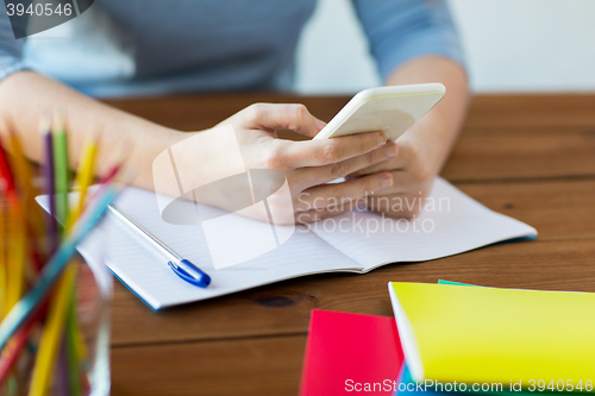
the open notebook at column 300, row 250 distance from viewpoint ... 0.467 m
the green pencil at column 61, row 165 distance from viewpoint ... 0.293 m
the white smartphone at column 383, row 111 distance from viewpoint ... 0.441 m
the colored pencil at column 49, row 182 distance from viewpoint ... 0.291 m
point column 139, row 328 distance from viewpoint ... 0.387 m
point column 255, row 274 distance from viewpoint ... 0.433 m
